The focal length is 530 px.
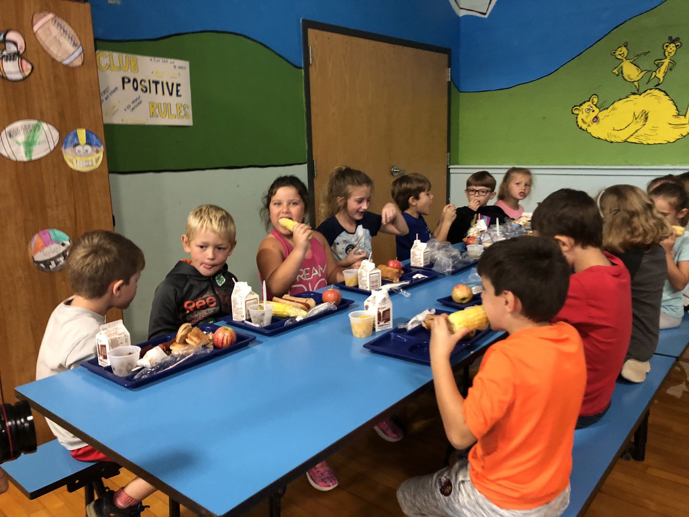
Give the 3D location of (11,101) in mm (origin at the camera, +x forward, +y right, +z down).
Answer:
(2412, -1525, -716)

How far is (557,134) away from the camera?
5.24 m

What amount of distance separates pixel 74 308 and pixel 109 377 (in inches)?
14.3

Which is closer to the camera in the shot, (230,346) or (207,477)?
(207,477)

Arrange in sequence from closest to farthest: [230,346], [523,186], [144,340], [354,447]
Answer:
[230,346] < [354,447] < [144,340] < [523,186]

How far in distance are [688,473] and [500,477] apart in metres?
1.70

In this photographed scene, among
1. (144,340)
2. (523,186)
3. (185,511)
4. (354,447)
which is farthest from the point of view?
(523,186)

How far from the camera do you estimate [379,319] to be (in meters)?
1.85

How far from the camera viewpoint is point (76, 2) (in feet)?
8.45

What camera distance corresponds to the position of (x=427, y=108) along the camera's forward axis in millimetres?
5461

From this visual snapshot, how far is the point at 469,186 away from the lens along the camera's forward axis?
155 inches

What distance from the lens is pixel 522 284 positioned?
129 cm

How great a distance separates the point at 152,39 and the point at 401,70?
2558 millimetres

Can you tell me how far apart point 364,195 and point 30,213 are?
1.69 metres

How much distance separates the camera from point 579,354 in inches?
50.3

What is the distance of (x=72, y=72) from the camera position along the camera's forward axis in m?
2.58

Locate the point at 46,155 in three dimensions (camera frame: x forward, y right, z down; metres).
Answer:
(2.54, -1.44, -0.50)

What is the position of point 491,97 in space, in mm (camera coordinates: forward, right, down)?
(5633, 1568, -1715)

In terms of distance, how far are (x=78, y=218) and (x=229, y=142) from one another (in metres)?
1.36

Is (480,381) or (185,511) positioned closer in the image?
(480,381)

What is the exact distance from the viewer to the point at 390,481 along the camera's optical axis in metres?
2.41

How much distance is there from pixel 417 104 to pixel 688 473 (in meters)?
3.96

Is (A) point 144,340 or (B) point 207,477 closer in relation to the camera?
(B) point 207,477
